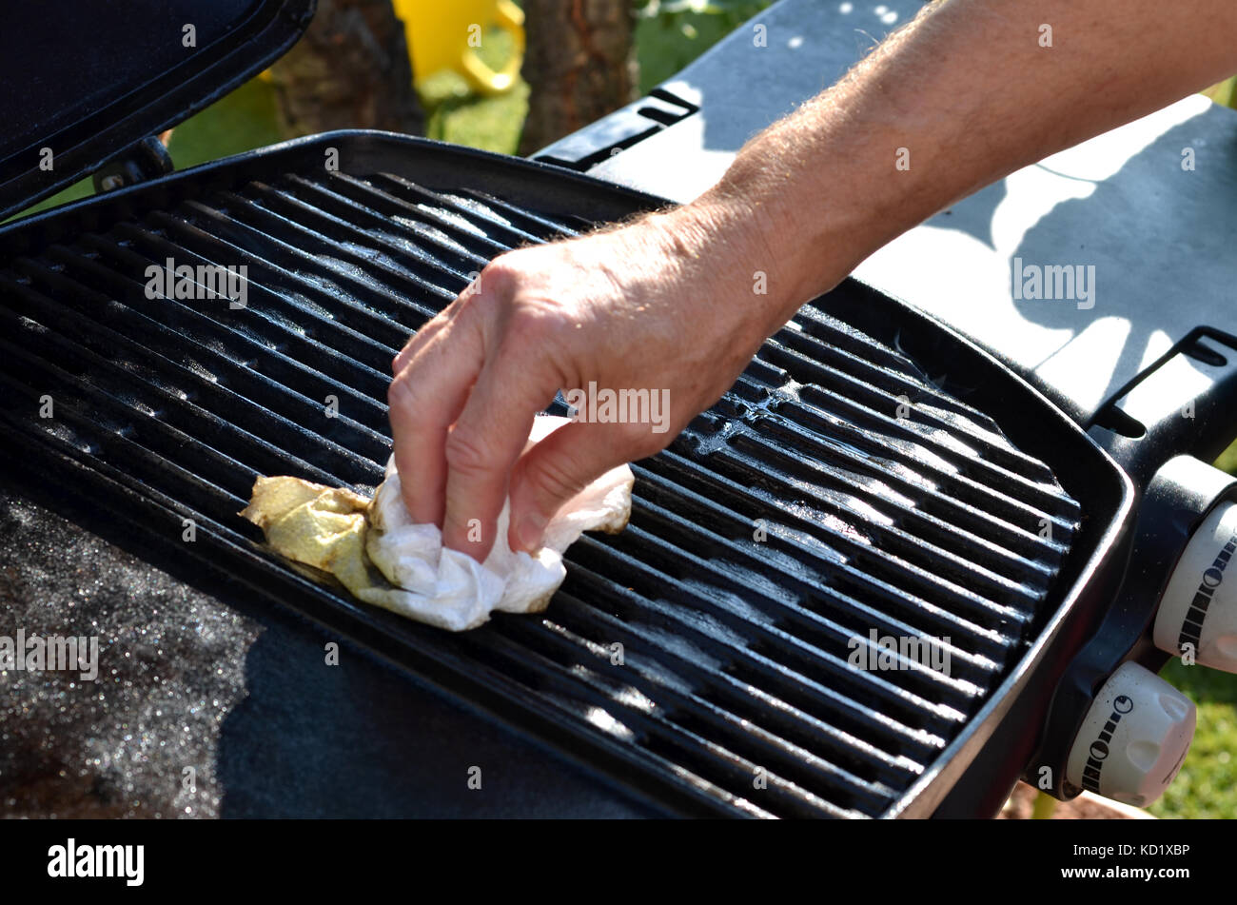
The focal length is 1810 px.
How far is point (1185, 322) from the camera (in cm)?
73.0
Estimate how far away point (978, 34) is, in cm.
59.9
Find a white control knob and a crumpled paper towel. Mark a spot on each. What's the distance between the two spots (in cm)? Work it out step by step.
White control knob: at (1132, 737), depth ≈ 62.2 cm
Crumpled paper towel: at (419, 549), depth ≈ 59.0 cm
Gap in the image plane ≈ 25.1 cm
Depth gap = 62.2 - 59.0 = 3.2 cm
Total distance = √(gap in the image plane² + depth gap²) = √(25.1² + 3.2²) = 25.3 cm
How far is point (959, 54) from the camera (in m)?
0.599
